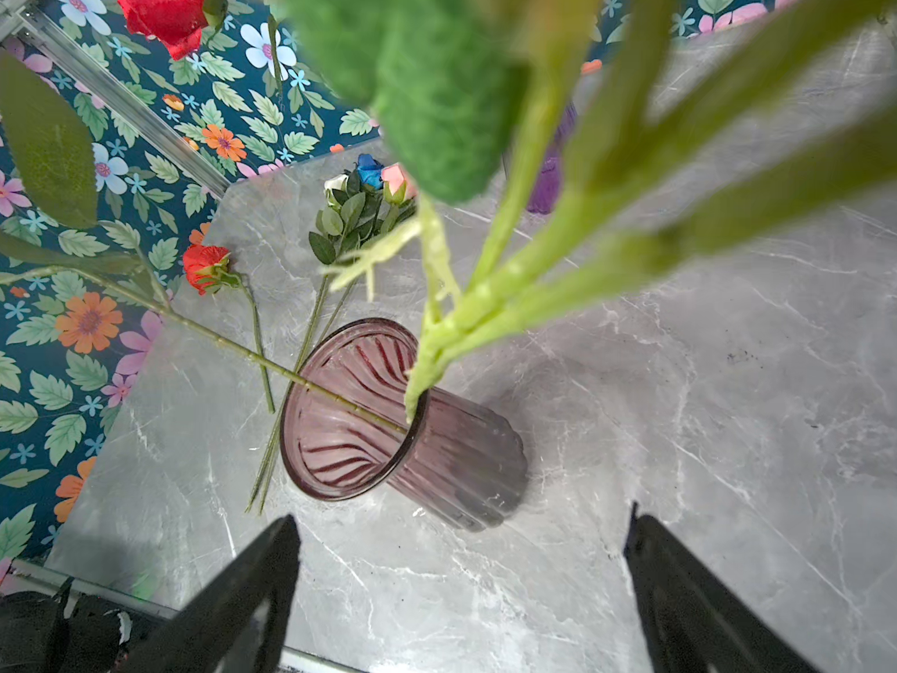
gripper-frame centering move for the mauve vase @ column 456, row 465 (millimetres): 1 to the left, 121 down
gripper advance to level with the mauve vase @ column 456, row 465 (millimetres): 132
